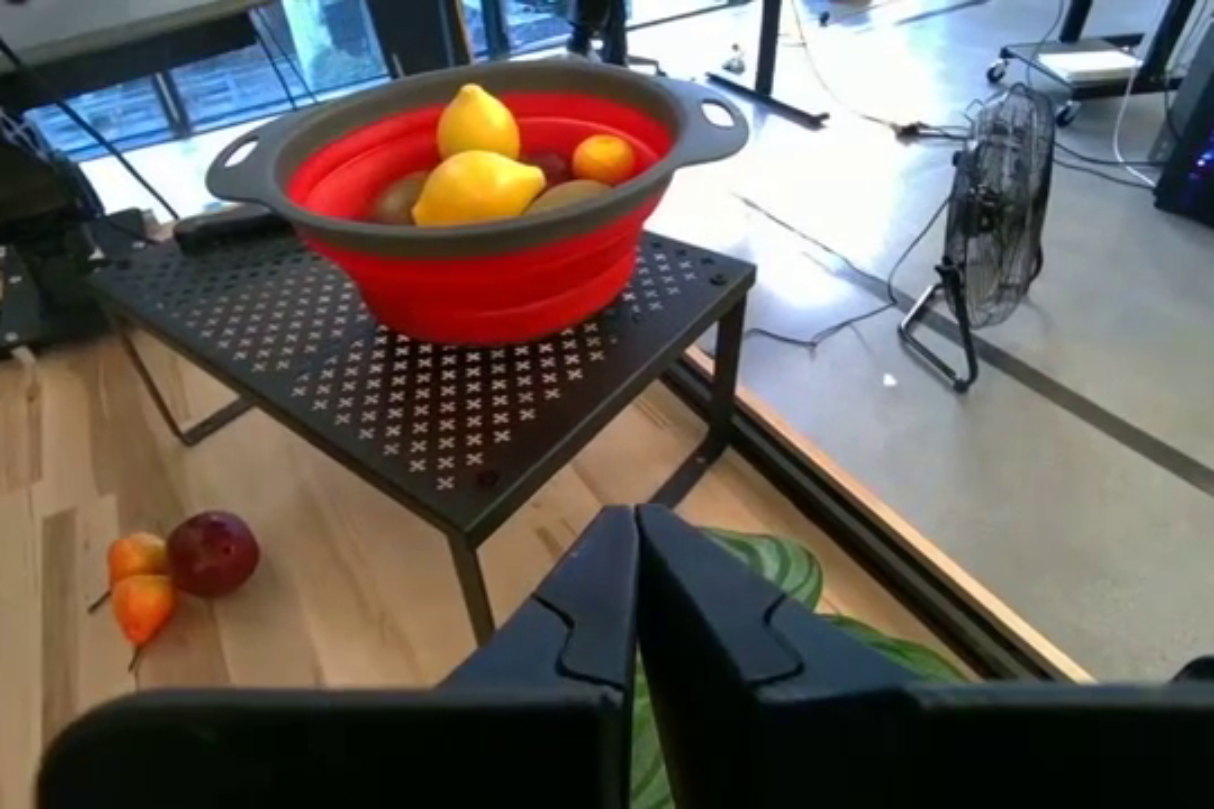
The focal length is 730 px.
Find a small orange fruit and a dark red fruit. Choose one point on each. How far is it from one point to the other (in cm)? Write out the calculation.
Small orange fruit: at (601, 160), depth ≈ 36.1 cm
Dark red fruit: at (212, 549), depth ≈ 39.1 cm
Gap in the image plane ≈ 28.9 cm
Depth gap = 39.1 − 36.1 = 3.0 cm
Straight-line distance = √(gap in the image plane² + depth gap²) = √(28.9² + 3.0²) = 29.1 cm
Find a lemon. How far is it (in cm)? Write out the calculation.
Pixel: (482, 187)
Edges: (424, 190), (545, 182)
Apparent size = √((545 − 424)² + (190 − 182)²) = 121 px
True size ≈ 5.7 cm
Distance = focal length × true size / apparent size = 730 × 5.7 / 121 = 34.4 cm
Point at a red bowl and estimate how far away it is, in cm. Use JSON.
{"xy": [497, 282], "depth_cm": 28.7}
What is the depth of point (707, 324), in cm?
36.1
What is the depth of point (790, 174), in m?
2.675
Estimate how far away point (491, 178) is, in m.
0.332
